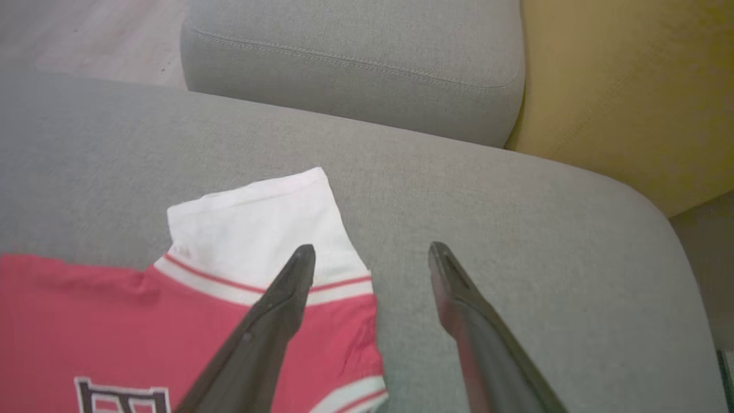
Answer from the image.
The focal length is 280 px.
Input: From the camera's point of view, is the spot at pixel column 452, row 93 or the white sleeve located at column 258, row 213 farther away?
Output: the spot at pixel column 452, row 93
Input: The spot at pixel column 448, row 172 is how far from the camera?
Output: about 28.2 centimeters
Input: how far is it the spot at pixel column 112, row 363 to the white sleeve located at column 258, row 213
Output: about 13.8 centimeters
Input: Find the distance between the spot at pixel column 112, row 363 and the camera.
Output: about 17.4 centimeters
